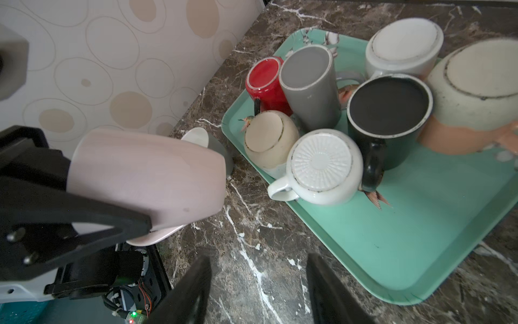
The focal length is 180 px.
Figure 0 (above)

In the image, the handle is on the right.
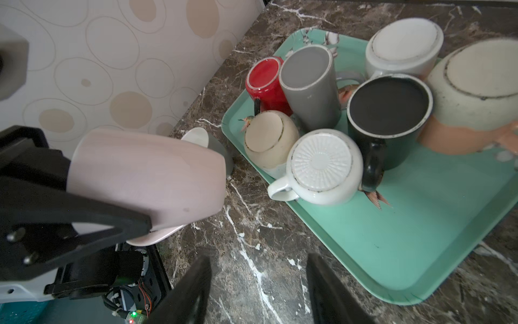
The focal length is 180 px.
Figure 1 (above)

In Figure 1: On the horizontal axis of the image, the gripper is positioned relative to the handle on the left.
